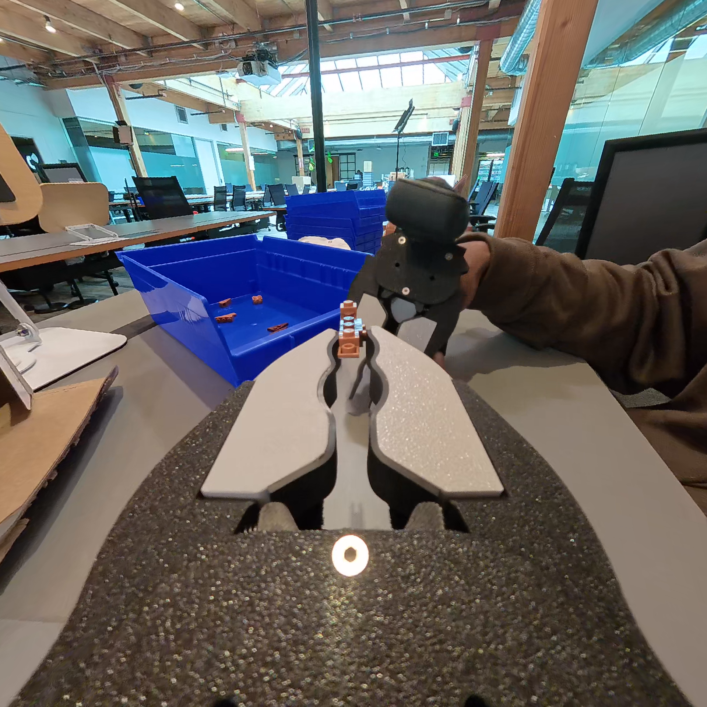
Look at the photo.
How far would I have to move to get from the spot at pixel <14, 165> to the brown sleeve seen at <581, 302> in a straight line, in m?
The estimated distance from the brown sleeve seen at <581, 302> to the spot at pixel <14, 165> is 0.683 m.

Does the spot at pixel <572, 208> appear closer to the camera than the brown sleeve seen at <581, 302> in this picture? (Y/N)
N

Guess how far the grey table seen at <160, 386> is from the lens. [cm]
From the viewpoint of this photo, the grey table seen at <160, 386> is 30.7 cm away.

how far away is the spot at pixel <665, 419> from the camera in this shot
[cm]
The depth of the spot at pixel <665, 419> is 26.9 cm.

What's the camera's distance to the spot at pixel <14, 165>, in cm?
In this image, the depth of the spot at pixel <14, 165> is roughly 36.6 cm.

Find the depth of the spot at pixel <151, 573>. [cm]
Looking through the camera, the spot at pixel <151, 573> is about 5.1 cm away.

